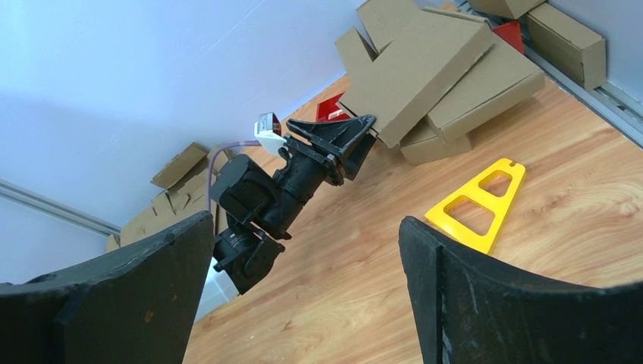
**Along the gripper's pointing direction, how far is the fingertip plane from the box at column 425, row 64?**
32.7 centimetres in the pointing direction.

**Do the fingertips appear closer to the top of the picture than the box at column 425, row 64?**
No.

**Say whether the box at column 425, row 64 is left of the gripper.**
no

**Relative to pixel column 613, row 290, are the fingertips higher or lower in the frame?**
In the frame, the fingertips appear higher than pixel column 613, row 290.

